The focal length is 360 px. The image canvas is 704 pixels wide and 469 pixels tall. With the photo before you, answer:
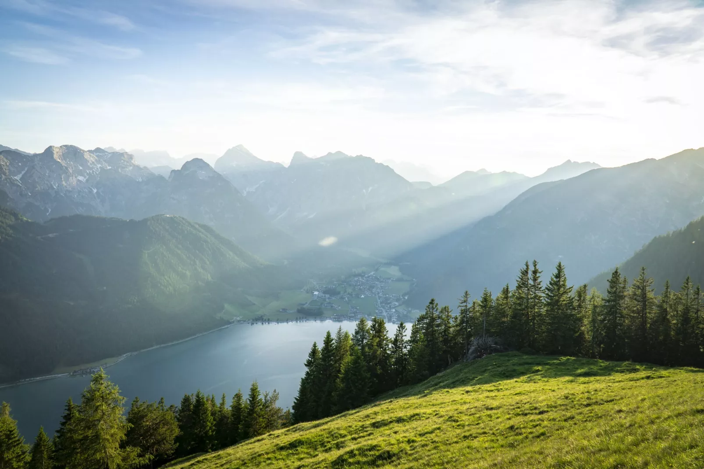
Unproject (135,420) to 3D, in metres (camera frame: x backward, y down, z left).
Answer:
(-58.62, 30.23, 35.14)

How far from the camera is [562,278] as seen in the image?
69.8 m

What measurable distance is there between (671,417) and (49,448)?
81.9 meters

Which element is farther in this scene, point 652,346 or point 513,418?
point 652,346

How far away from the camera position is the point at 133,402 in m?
62.9

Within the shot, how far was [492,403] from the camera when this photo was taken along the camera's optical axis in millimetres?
32781

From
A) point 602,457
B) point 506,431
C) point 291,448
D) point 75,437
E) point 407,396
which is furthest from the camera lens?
point 407,396

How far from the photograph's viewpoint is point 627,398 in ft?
87.9

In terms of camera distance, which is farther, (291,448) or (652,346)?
(652,346)

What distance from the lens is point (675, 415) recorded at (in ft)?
65.2

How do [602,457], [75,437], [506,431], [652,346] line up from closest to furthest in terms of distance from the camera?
[602,457] → [506,431] → [75,437] → [652,346]

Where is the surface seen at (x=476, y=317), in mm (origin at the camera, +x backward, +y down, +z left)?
(-76438, 17687, -26414)

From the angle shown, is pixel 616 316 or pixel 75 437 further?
pixel 616 316

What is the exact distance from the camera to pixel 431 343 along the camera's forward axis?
78188mm

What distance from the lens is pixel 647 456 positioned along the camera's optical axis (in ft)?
49.4

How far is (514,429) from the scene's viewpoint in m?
24.6

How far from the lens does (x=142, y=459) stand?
160ft

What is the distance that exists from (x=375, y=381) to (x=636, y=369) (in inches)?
1706

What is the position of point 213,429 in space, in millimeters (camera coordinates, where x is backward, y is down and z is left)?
(-66188, 35816, 25445)

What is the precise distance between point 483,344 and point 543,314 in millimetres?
12552

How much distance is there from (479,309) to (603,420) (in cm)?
5683

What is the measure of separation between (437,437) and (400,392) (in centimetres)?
3687

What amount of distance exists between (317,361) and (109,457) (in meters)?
36.0
